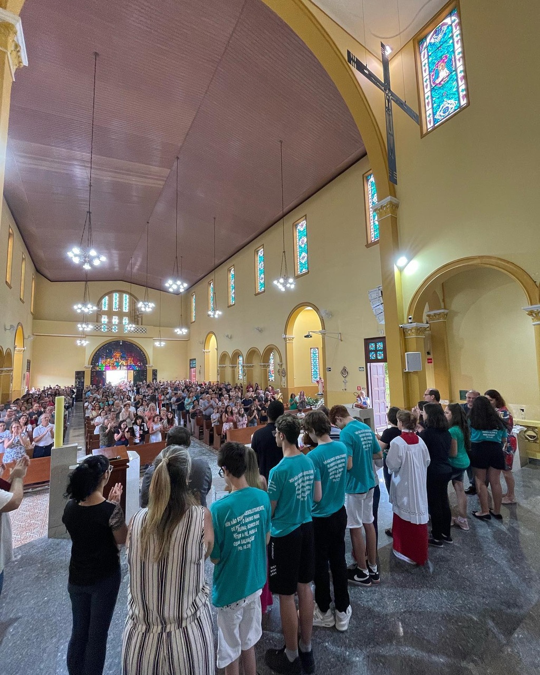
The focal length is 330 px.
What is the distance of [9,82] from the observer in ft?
11.3

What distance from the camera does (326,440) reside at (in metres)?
2.35

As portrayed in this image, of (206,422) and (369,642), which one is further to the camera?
(206,422)

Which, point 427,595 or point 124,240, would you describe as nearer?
point 427,595

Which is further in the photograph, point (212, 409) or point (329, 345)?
point (329, 345)

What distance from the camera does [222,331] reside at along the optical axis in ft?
60.5

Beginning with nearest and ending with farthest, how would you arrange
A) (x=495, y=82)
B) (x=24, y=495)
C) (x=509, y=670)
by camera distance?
(x=509, y=670)
(x=24, y=495)
(x=495, y=82)

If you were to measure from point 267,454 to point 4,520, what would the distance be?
6.14ft

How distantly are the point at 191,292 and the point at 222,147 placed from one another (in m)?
14.4

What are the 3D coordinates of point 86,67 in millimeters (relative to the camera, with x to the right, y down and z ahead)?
(-3957, -5807, 7078)

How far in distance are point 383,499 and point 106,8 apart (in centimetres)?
962

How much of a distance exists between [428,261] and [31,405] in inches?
424

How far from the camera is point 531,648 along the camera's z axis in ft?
6.73

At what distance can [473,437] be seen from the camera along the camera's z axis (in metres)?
3.86

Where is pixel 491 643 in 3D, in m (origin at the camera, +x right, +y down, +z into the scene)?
(1.41, 1.95, 2.09)

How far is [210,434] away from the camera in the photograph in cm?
761

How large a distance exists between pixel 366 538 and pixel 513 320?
6763 millimetres

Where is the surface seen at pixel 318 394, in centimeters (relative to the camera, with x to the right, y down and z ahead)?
(172, 202, 1162)

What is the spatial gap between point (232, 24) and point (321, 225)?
5893mm

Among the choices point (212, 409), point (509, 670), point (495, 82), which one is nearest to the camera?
point (509, 670)

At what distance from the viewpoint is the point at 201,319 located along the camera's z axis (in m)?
21.5

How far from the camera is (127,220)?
543 inches

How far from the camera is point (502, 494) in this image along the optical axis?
4.25 m
